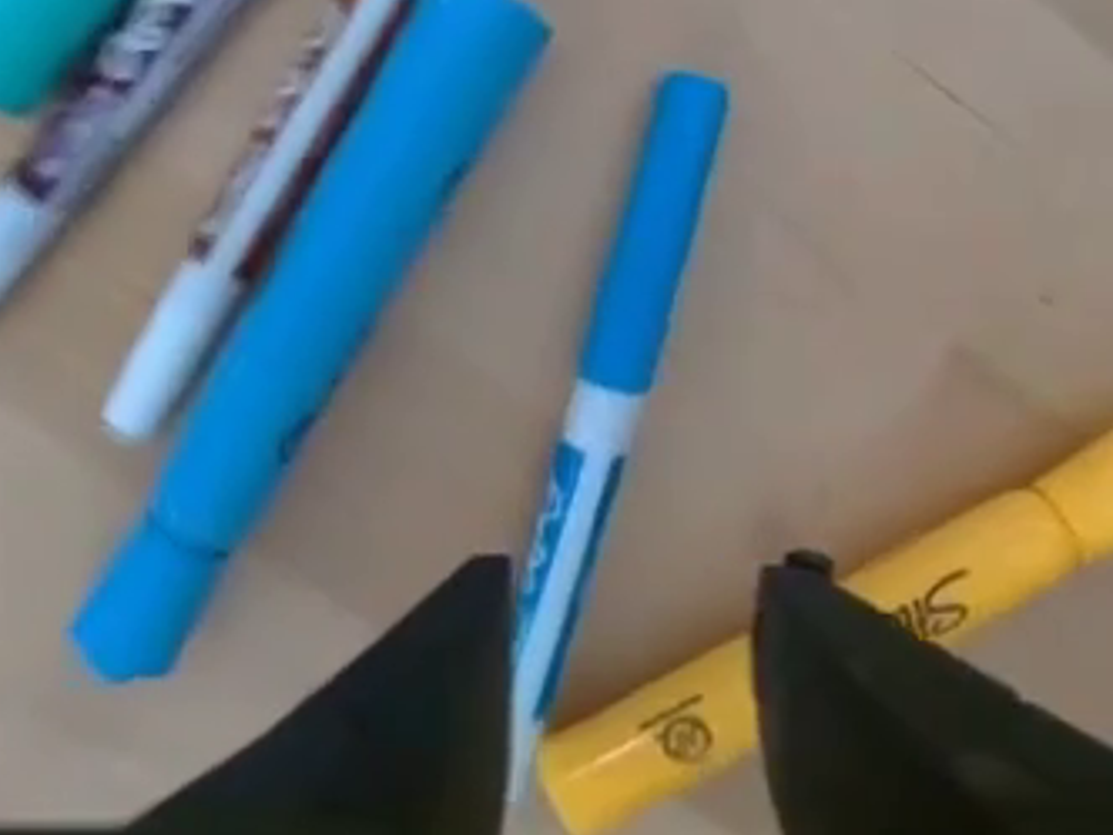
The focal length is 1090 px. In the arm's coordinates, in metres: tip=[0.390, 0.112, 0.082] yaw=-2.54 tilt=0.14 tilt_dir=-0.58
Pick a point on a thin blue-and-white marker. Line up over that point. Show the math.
Thin blue-and-white marker: at (615, 373)
Going straight down, the gripper lands at: (638, 449)
Error right in the image ≈ -0.004 m
Error up in the image ≈ 0.015 m
Image right, in the arm's axes = (cos(yaw), sin(yaw)) = (cos(-2.54), sin(-2.54)) = (-0.824, -0.566)
Image up, in the arm's axes = (-sin(yaw), cos(yaw)) = (0.566, -0.824)
Move = error right × image right + error up × image up = -0.004 × (-0.824, -0.566) + 0.015 × (0.566, -0.824) = (0.012, -0.010) m
Target = tip + move = (0.390, 0.112) + (0.012, -0.010) = (0.402, 0.102) m
Length of the move = √(0.012² + (-0.010)²) = 0.016 m
Lined up to begin with (within 0.02 m)? 0.016 < 0.02, so yes
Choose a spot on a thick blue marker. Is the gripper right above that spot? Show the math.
Thick blue marker: at (306, 333)
Going straight down, the gripper lands at: (638, 449)
Error right in the image ≈ -0.051 m
Error up in the image ≈ 0.021 m
Image right, in the arm's axes = (cos(yaw), sin(yaw)) = (cos(-2.54), sin(-2.54)) = (-0.824, -0.566)
Image up, in the arm's axes = (-sin(yaw), cos(yaw)) = (0.566, -0.824)
Move = error right × image right + error up × image up = -0.051 × (-0.824, -0.566) + 0.021 × (0.566, -0.824) = (0.054, 0.012) m
Target = tip + move = (0.390, 0.112) + (0.054, 0.012) = (0.444, 0.124) m
Length of the move = √(0.054² + 0.012²) = 0.055 m
Lined up (within 0.02 m)? 0.055 ≥ 0.02, so no
